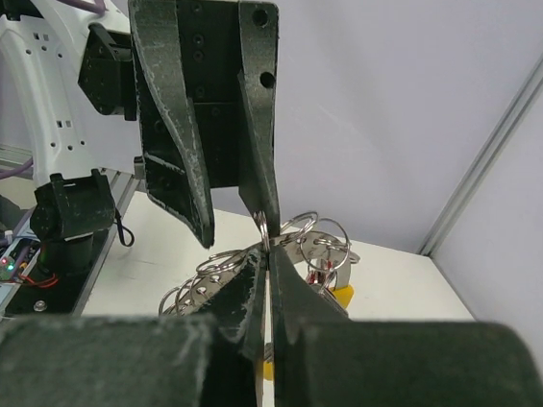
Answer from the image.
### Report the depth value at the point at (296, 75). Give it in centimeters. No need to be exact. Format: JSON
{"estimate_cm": 72}

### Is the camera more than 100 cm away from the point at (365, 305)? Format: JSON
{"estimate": false}

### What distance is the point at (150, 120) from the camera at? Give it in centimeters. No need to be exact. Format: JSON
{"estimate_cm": 19}

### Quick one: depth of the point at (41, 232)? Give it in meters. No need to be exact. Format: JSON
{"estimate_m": 0.45}

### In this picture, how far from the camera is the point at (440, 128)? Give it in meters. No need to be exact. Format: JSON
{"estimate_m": 0.81}

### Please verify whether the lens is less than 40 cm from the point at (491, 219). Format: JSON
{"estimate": false}

